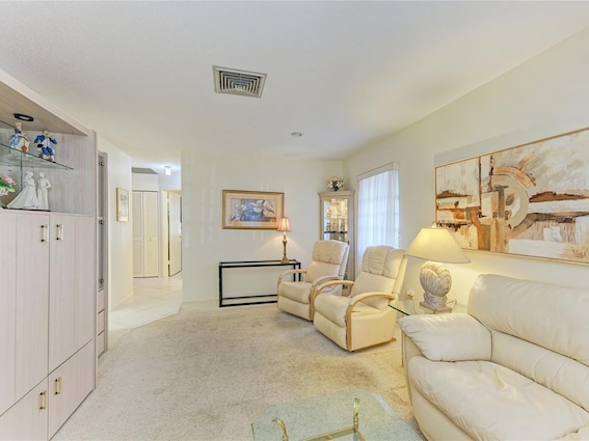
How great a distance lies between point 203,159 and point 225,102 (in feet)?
6.89

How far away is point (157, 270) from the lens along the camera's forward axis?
6662 mm

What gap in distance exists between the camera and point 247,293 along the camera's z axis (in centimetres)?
473

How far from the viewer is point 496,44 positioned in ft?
5.81

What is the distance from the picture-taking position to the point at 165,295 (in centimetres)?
504

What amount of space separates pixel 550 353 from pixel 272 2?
7.91 ft

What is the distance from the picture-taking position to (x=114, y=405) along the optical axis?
6.51ft

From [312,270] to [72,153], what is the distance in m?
3.08

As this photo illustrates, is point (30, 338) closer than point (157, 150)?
Yes

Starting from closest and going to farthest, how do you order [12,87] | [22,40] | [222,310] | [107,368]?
1. [12,87]
2. [22,40]
3. [107,368]
4. [222,310]

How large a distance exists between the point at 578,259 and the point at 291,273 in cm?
311

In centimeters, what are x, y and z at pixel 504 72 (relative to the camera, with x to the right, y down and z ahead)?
(163, -115, 210)

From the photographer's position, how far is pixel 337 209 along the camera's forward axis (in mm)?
4909

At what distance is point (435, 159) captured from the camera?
283cm

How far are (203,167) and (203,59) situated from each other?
2749 mm

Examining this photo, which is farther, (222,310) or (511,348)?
(222,310)

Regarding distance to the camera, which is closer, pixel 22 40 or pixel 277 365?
pixel 22 40

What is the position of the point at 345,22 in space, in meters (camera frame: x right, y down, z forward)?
(0.30, -1.16, 1.60)

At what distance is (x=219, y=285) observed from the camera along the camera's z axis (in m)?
4.32

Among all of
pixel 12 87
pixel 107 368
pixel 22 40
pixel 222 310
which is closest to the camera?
pixel 12 87

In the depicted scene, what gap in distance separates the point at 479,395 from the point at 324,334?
1.88 metres

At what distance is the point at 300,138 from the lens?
3765 mm

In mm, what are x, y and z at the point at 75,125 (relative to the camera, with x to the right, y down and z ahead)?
(-1558, -679, 1980)
